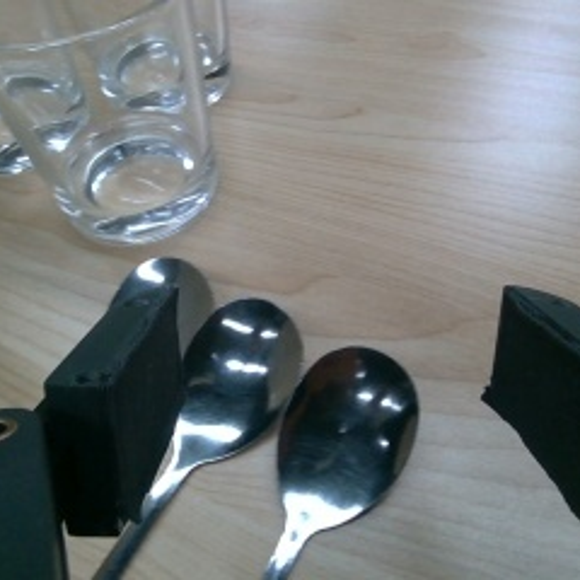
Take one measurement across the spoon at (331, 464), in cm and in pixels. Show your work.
Actual span ≈ 3.2 cm
Edge pixels: (279, 459), (399, 472)
Apparent span = √((399 − 279)² + (472 − 459)²) = 121 px
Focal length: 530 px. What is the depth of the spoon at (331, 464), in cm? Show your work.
Distance = focal length × actual span ÷ apparent span = 530 × 3.2 ÷ 121 = 14.0 cm
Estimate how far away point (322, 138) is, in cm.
23.4
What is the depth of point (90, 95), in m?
0.149
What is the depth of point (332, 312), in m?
0.181
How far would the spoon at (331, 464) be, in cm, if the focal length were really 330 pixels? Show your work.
Distance = focal length × actual span ÷ apparent span = 330 × 3.2 ÷ 121 = 8.7 cm
